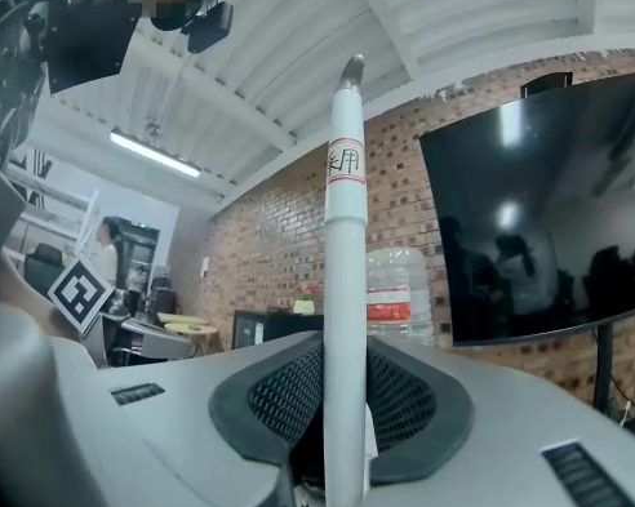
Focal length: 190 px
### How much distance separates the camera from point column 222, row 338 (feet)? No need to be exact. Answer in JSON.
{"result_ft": 7}

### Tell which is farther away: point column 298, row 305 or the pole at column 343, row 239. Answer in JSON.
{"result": "point column 298, row 305"}

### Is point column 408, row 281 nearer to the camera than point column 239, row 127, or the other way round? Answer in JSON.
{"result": "point column 408, row 281"}

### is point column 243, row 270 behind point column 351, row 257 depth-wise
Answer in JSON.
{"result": true}

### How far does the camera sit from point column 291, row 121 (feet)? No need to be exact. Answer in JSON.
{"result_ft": 7}

